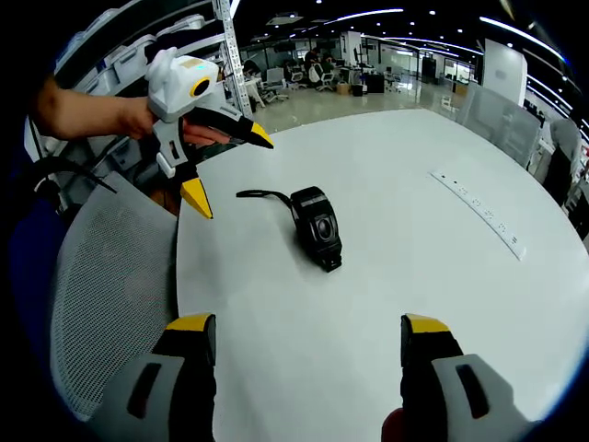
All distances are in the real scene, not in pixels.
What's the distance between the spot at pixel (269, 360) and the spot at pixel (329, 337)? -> approx 7.6 cm
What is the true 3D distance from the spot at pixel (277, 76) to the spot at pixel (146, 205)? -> roughly 512.7 cm
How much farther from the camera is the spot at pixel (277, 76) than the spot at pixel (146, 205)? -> Roughly 352.6 cm.
